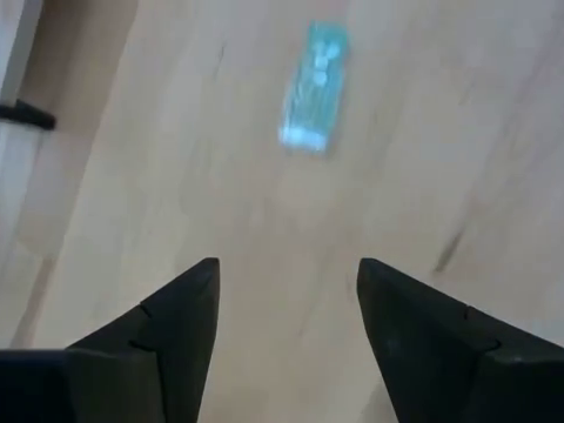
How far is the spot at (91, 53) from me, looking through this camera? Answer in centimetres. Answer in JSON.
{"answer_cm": 26.2}
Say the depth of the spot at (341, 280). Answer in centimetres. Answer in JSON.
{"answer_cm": 21.6}
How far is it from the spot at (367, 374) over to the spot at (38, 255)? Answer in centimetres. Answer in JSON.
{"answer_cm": 25.2}
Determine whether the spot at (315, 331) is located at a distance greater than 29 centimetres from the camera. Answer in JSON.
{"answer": false}
